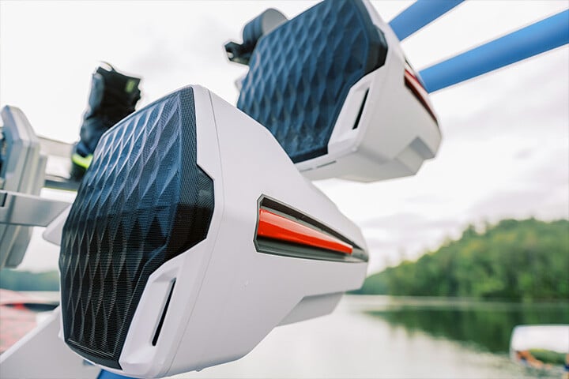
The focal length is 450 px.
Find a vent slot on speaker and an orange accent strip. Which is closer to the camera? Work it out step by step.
Vent slot on speaker: pixel (163, 314), depth ~ 39.9 cm
Orange accent strip: pixel (297, 233), depth ~ 50.6 cm
Comparison: 39.9 < 50.6
Closer to the camera: vent slot on speaker
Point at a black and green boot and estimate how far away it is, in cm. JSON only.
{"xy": [103, 113], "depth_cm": 100.2}
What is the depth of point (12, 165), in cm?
89.6
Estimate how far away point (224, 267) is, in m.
0.408
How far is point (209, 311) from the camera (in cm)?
40.9
